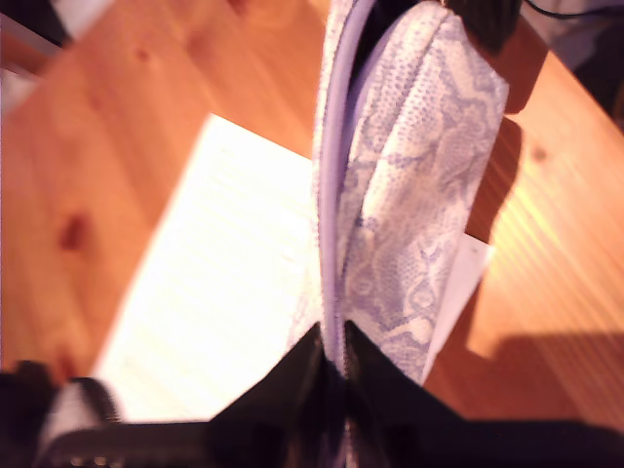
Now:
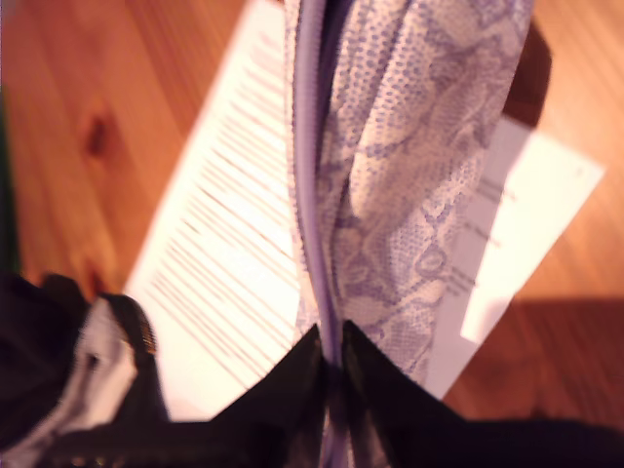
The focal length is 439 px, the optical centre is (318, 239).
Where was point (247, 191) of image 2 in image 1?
[207, 276]
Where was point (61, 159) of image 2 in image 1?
[38, 252]
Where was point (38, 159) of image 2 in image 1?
[15, 253]
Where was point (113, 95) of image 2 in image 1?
[88, 194]
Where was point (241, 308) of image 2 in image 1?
[203, 384]
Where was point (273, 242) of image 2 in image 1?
[231, 320]
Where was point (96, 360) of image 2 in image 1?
hidden
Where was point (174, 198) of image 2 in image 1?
[141, 284]
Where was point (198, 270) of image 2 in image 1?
[163, 350]
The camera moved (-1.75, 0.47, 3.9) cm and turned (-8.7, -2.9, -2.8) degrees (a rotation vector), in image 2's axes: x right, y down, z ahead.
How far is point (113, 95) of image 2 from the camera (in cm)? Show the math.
In image 1: (88, 194)
Lens distortion: small
Corrected for the turn = (88, 194) rotated by (8.7, 2.9, 2.8) degrees = (114, 116)
Shift in y = 116 - 95 = 21 px
Pixels from centre = 116 - 239 = -123 px
Depth = (focal length · move down - pixels from centre · move ahead) / shift = (439 · 0.47 - (-123) · 3.9) / 21 = (206.33 - (-479.7)) / 21 = 686.03 / 21 = 32.7 cm
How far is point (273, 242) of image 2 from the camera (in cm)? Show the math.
In image 1: (231, 320)
Lens distortion: small
Corrected for the turn = (231, 320) rotated by (8.7, 2.9, 2.8) degrees = (253, 248)
Shift in x = 253 - 273 = -20 px
Pixels from centre = 253 - 318 = -65 px
Depth = (focal length · move right - pixels from centre · move ahead) / shift = (439 · (-1.75) - (-65) · 3.9) / (-20) = (-768.25 - (-253.5)) / (-20) = -514.75 / (-20) = 25.7 cm
